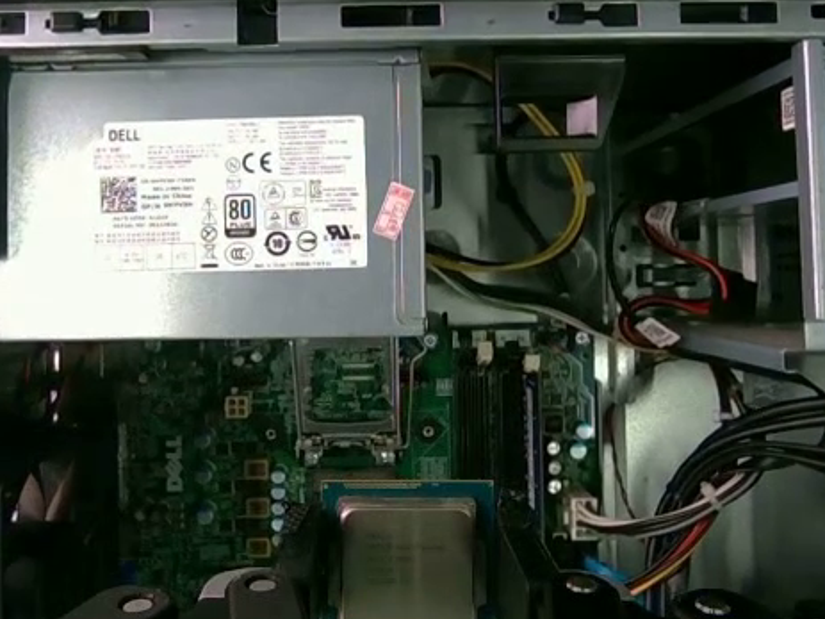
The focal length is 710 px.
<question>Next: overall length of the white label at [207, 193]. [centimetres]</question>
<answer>7.5 centimetres.</answer>
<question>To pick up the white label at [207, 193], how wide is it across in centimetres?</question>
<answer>4.2 centimetres.</answer>
